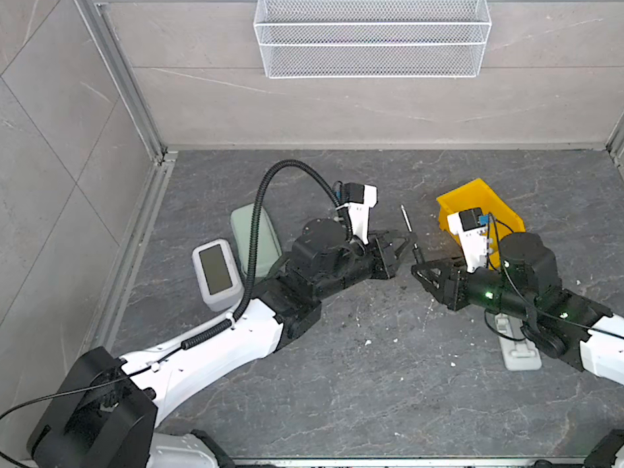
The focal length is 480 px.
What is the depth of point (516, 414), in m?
0.829
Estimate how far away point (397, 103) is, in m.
1.168
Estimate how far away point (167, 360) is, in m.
0.474
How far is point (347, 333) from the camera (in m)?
0.919
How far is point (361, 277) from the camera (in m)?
0.693
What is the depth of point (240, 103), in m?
1.172
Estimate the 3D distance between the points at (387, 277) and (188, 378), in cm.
29.8
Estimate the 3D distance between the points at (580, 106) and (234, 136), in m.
0.876
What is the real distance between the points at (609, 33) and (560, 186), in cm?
35.9
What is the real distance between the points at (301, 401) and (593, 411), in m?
0.508
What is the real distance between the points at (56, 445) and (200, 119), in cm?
88.4
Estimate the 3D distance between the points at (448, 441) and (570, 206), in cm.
60.4
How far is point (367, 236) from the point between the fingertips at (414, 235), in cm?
10.6
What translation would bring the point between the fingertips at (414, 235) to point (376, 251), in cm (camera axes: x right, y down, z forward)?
-6.3, 1.4, -8.5
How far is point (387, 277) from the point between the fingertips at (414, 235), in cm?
11.3
